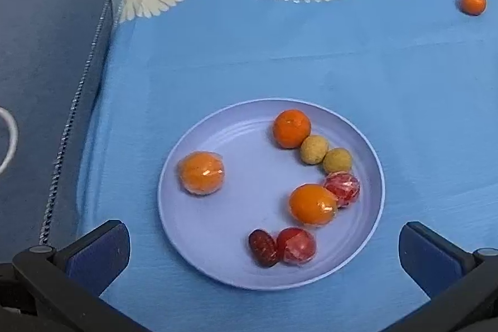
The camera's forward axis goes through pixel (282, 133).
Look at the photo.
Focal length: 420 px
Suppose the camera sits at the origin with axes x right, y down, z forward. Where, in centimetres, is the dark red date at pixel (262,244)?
[-0.4, 9.7, 32.6]
